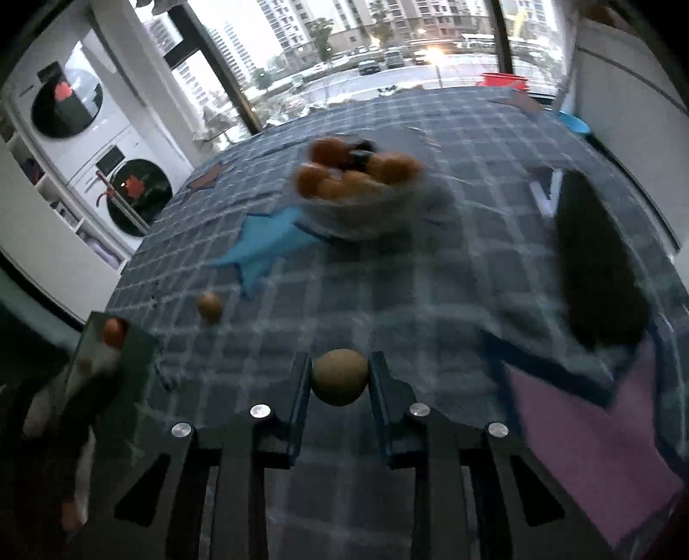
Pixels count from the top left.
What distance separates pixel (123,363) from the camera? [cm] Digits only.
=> 18.9
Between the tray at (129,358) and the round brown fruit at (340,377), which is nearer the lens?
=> round brown fruit
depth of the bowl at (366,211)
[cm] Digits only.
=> 16.8
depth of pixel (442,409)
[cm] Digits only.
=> 11.9
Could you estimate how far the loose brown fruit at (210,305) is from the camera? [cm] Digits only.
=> 20.4
